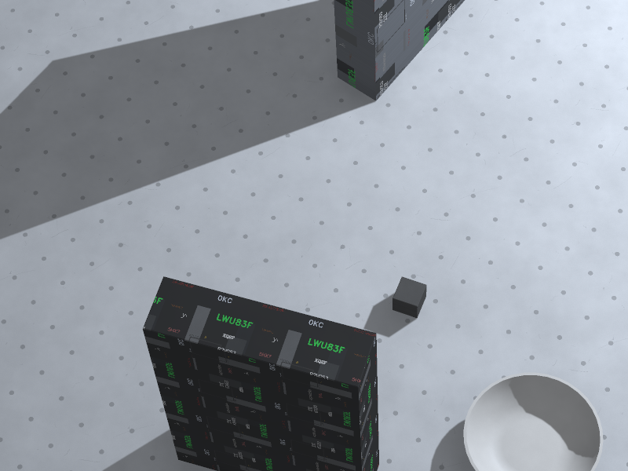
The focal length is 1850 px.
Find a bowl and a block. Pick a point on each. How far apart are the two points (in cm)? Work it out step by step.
Bowl: pixel (532, 426), depth ≈ 191.3 cm
Block: pixel (409, 297), depth ≈ 196.5 cm
Difference in the image plane ≈ 18.2 cm
Depth difference = 196.5 - 191.3 = 5.2 cm
Straight-line distance = √(difference in the image plane² + depth difference²) = √(18.2² + 5.2²) = 18.9 cm
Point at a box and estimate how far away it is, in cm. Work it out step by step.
Pixel: (262, 384)
Edge pixels: (155, 373), (377, 373)
Size in pixels = 377 - 155 = 222 px
Actual size ≈ 21.1 cm
Depth = focal length · actual size / size in pixels = 1850 · 21.1 / 222 = 175.8 cm
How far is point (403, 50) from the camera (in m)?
2.105
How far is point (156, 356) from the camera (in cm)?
169.1
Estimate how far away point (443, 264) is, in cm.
201.4
